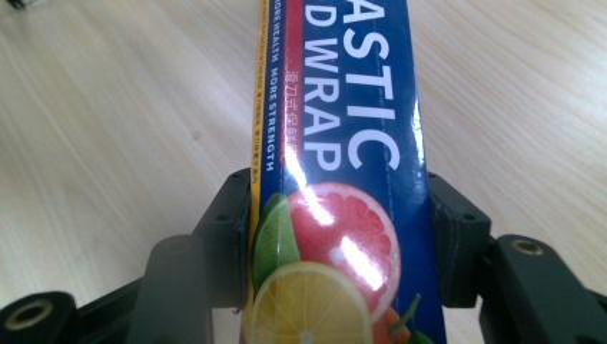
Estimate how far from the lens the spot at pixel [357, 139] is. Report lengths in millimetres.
71mm from the camera.
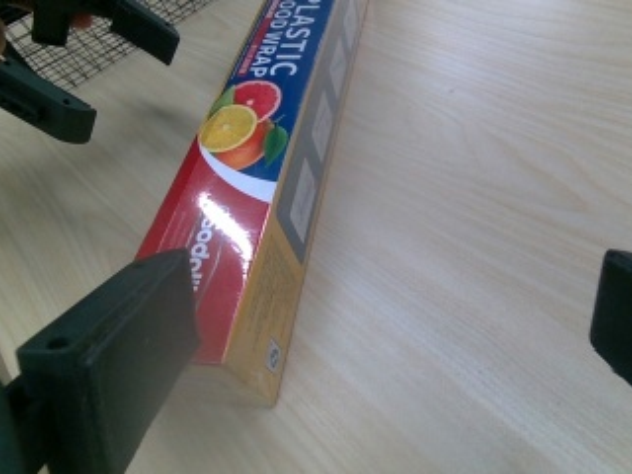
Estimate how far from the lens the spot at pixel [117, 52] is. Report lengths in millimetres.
403mm from the camera.
